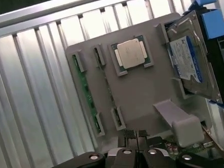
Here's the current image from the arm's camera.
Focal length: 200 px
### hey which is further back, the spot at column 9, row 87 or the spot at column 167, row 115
spot at column 9, row 87

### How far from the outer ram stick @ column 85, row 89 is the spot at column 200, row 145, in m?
0.195

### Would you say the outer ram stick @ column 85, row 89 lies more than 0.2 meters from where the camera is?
yes

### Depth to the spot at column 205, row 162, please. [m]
0.094

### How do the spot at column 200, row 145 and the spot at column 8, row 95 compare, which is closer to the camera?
spot at column 200, row 145

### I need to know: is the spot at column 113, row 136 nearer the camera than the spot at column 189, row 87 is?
no

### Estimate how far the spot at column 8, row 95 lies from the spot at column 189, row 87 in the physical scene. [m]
0.308

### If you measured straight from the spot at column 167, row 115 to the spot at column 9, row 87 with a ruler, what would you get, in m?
0.277

